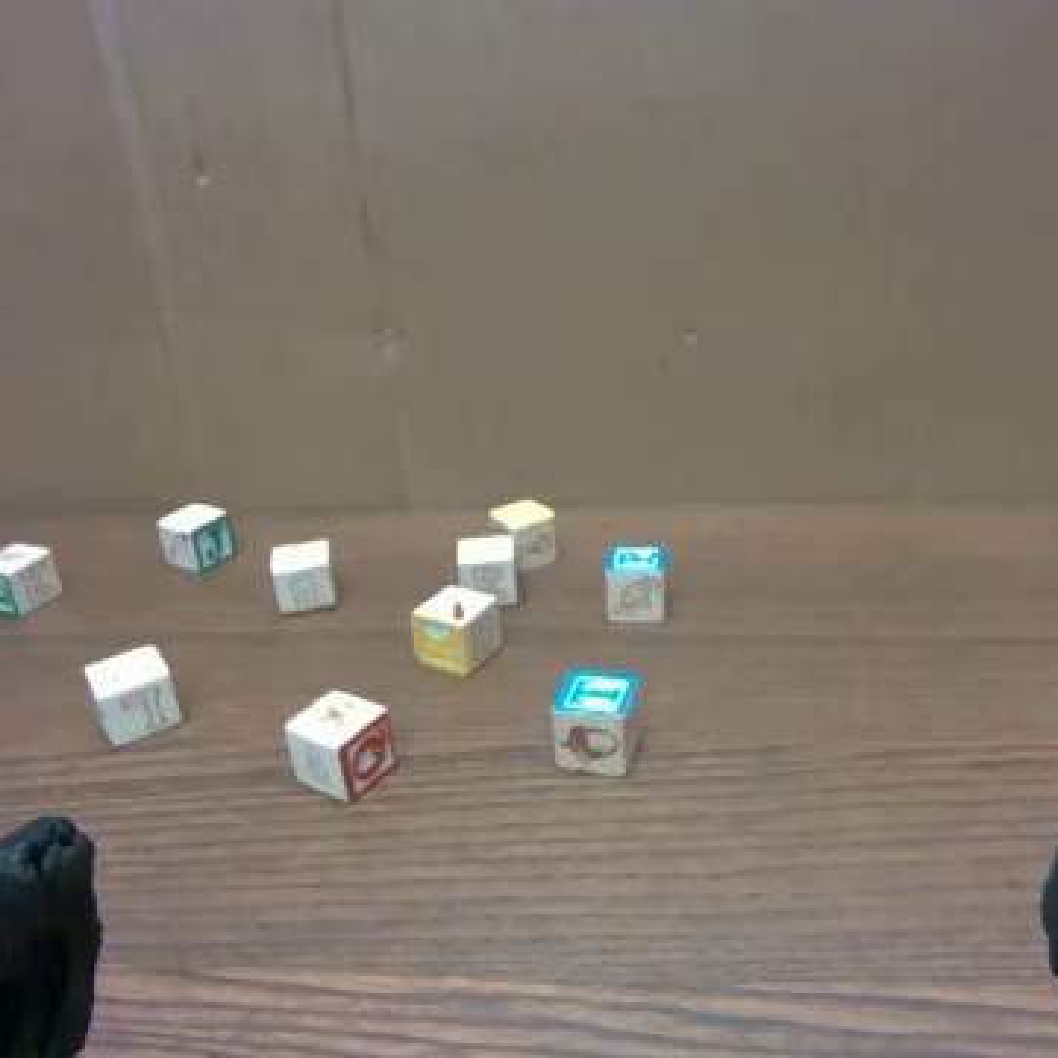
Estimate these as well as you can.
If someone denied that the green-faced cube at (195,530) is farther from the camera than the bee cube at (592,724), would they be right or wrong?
wrong

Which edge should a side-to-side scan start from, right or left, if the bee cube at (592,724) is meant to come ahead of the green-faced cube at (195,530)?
right

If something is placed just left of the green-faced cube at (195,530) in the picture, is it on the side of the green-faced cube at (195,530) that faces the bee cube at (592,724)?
no

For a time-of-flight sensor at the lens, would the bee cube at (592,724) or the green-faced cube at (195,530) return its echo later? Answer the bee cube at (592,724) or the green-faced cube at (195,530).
the green-faced cube

